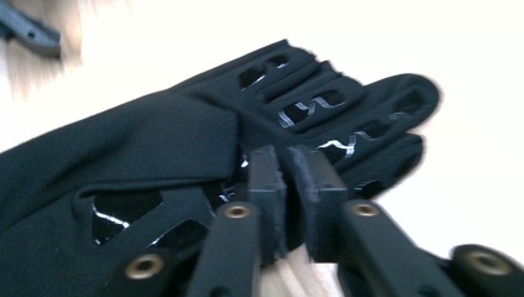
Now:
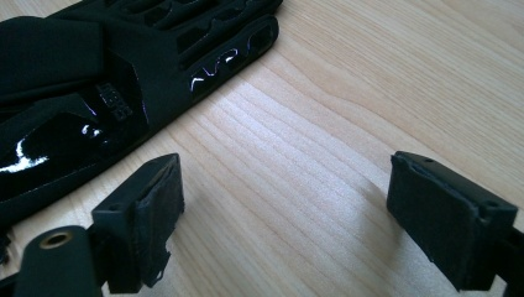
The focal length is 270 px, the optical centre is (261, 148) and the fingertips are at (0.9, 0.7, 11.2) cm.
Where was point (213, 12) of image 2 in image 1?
[353, 120]
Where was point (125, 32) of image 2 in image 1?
[259, 130]
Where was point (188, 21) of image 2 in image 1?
[324, 126]
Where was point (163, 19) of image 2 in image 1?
[302, 122]
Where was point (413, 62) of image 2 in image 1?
out of view
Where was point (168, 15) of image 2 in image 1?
[308, 118]
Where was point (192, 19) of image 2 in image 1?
[328, 123]
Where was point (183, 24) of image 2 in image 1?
[318, 128]
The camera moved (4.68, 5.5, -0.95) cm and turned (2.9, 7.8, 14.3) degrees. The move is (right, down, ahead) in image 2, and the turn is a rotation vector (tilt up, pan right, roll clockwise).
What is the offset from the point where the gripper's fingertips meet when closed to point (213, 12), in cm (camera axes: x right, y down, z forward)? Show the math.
In image 1: (353, 120)
Lens distortion: small
With the camera's turn undone = (353, 120) rotated by (-2.9, -7.8, -14.3) degrees = (306, 118)
Disparity in y = 118 − 12 = 106 px
Pixels from centre = 118 − 148 = -30 px
Depth = (focal length × move down − pixels from centre × move ahead) / disparity = (270 × 5.5 − (-30) × (-0.95)) / 106 = (1485 − 28.5) / 106 = 1456.5 / 106 = 13.7 cm
Right of the camera = (x − centre x) × depth / focal length = (213 − 261) × 13.7 / 270 = -2.4 cm
Down from the camera = (y − centre y) × depth / focal length = (12 − 148) × 13.7 / 270 = -6.9 cm
Offset = (right, down, depth) − fingertips = (-2.4, -6.9, 13.7) − (0.9, 0.7, 11.2) = (-3.3, -7.6, 2.5) cm
Between the fingers? no
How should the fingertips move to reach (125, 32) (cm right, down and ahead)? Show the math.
In image 1: (259, 130)
Lens distortion: small
With the camera's turn undone = (259, 130) rotated by (-2.9, -7.8, -14.3) degrees = (220, 149)
Disparity in y = 149 − 32 = 117 px
Pixels from centre = 149 − 148 = 1 px
Depth = (focal length × move down − pixels from centre × move ahead) / disparity = (270 × 5.5 − 1 × (-0.95)) / 117 = (1485 − (-0.95)) / 117 = 1485.95 / 117 = 12.7 cm
Right of the camera = (x − centre x) × depth / focal length = (125 − 261) × 12.7 / 270 = -6.4 cm
Down from the camera = (y − centre y) × depth / focal length = (32 − 148) × 12.7 / 270 = -5.5 cm
Offset = (right, down, depth) − fingertips = (-6.4, -5.5, 12.7) − (0.9, 0.7, 11.2) = (-7.3, -6.2, 1.5) cm
Between the fingers? no
